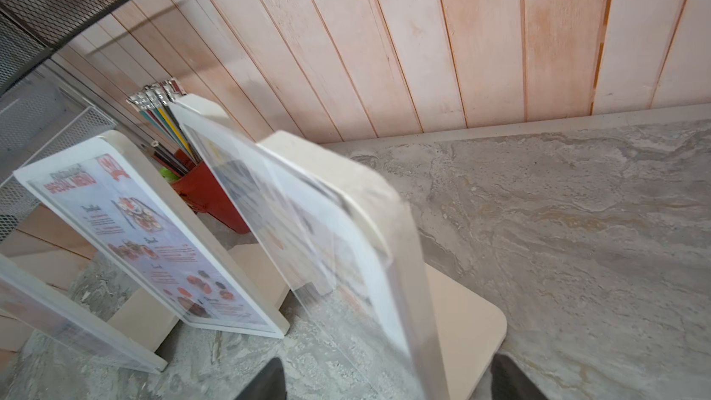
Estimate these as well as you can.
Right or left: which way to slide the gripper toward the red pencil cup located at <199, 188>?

left

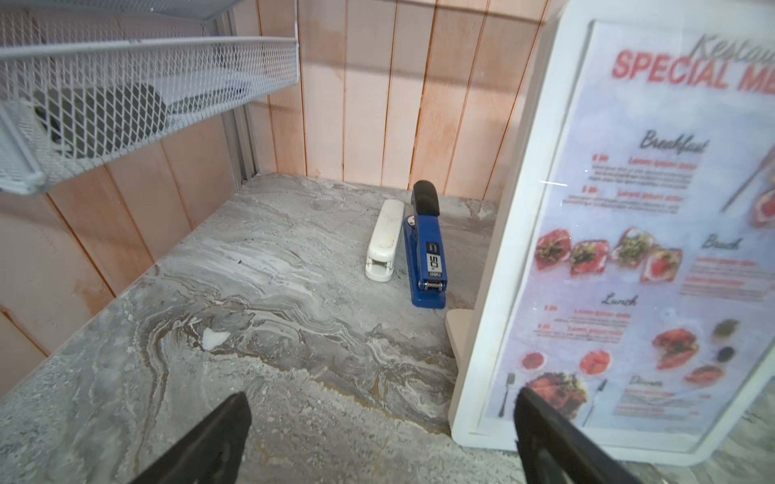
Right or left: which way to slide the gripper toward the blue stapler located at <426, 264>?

right

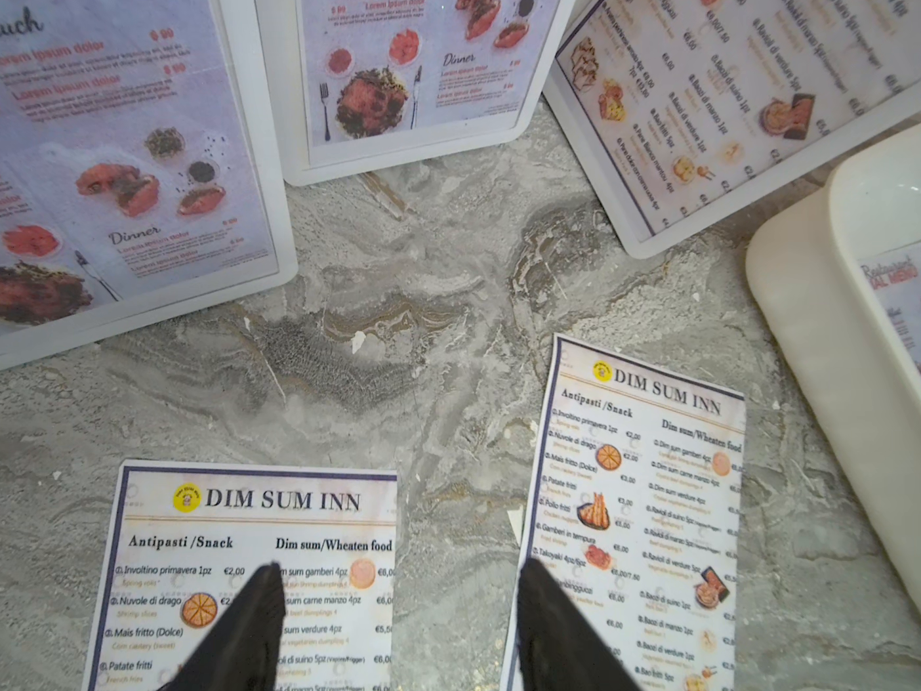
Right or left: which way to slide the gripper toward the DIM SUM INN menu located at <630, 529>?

right

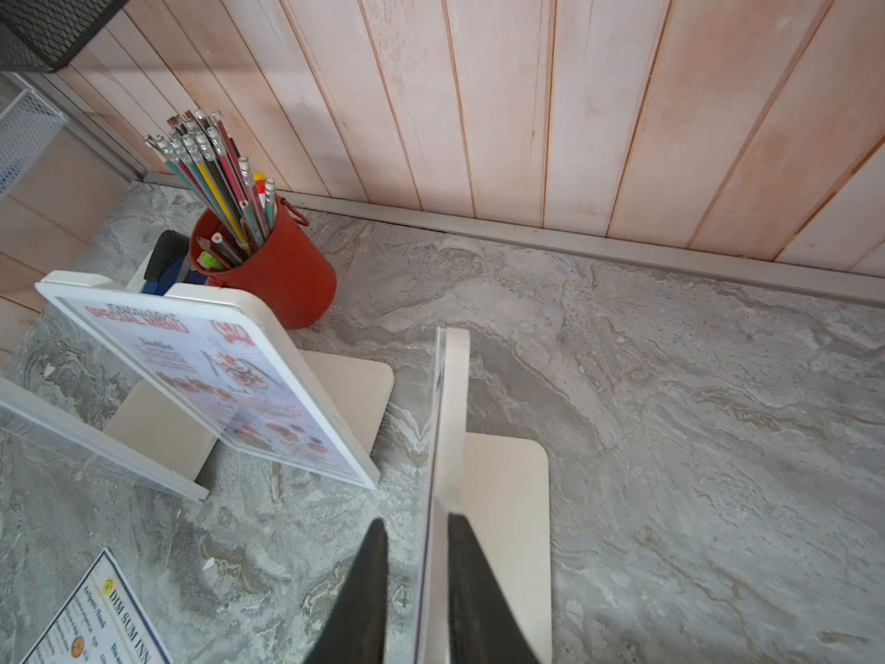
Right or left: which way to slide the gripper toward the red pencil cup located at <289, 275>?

left

